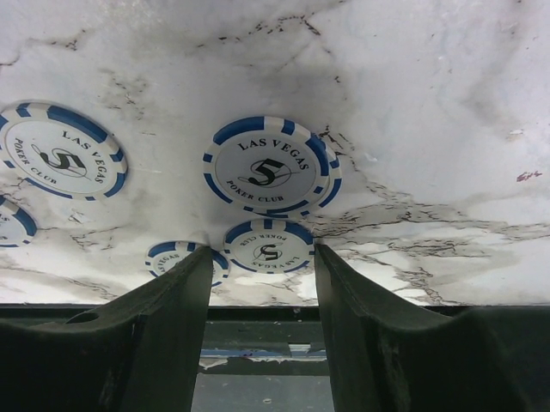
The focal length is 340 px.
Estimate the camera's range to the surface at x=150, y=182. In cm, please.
Roughly 12.1 cm
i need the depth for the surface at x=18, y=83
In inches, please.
Roughly 3.6 in
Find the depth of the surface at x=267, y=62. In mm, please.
Roughly 86 mm
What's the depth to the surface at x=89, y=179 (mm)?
Roughly 119 mm
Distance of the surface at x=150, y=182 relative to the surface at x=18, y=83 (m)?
Roughly 0.046 m
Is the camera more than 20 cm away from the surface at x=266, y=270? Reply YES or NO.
NO
